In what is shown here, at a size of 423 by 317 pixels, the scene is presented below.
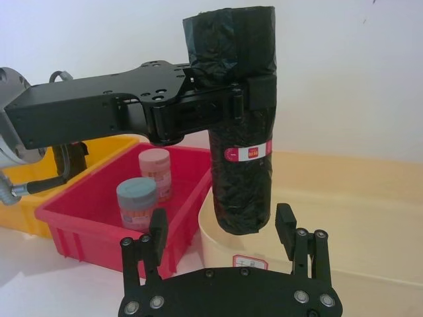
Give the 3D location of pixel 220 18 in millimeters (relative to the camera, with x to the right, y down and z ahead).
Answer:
(4, -72, 132)

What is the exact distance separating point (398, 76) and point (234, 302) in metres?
0.422

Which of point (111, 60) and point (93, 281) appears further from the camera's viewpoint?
point (111, 60)

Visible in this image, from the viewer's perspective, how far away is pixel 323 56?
15.61 inches

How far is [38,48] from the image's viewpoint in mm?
564

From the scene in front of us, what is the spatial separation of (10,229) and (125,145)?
0.214 m

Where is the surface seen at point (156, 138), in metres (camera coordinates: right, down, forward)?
(-0.029, -0.010, 0.134)

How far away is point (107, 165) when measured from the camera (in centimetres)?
41.4

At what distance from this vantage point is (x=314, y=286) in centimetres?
10.5

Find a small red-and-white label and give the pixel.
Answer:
[250, 152]

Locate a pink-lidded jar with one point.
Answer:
(156, 172)

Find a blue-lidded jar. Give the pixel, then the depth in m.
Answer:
(136, 201), 0.307 m

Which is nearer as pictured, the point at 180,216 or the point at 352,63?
the point at 180,216

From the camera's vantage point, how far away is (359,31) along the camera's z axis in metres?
0.369

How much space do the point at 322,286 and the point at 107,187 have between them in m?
0.379

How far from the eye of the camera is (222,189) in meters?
0.188

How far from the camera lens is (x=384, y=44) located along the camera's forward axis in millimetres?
367

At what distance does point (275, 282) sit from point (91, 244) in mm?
255

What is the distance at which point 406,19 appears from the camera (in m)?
0.347

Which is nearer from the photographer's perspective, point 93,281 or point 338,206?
point 93,281
